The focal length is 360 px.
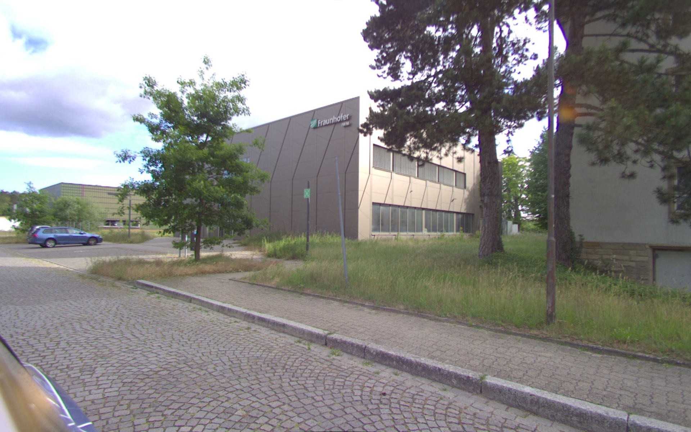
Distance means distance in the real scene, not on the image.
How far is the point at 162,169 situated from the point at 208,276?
4292 millimetres

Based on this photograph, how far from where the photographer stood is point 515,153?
9010 millimetres

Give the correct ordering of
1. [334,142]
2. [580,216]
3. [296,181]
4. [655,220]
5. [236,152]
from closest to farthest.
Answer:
1. [236,152]
2. [655,220]
3. [580,216]
4. [334,142]
5. [296,181]

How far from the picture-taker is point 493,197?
13.1 meters

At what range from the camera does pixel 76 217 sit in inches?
2608

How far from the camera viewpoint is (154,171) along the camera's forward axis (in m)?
12.4

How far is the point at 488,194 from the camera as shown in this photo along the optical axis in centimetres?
1319

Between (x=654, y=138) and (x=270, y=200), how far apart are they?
26071 mm

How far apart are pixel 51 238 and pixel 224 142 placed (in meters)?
21.6

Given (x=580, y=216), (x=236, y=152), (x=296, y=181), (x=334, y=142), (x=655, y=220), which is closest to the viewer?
(x=236, y=152)

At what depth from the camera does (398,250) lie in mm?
20082

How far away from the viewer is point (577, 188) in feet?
51.4

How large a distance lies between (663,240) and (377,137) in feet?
39.3

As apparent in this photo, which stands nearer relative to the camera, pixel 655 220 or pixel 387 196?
pixel 655 220

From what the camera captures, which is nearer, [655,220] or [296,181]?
[655,220]

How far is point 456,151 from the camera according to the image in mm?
10495

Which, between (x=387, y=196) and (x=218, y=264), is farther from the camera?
(x=387, y=196)

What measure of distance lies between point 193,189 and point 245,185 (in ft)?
5.66

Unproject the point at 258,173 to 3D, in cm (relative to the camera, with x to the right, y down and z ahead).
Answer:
(-282, -138, 1247)

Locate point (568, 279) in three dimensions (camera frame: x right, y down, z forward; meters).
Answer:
(5.26, 1.44, 8.29)

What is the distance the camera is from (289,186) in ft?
93.3

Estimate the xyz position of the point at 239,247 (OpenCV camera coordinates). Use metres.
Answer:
(-7.05, 2.23, 25.16)

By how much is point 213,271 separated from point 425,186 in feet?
75.5
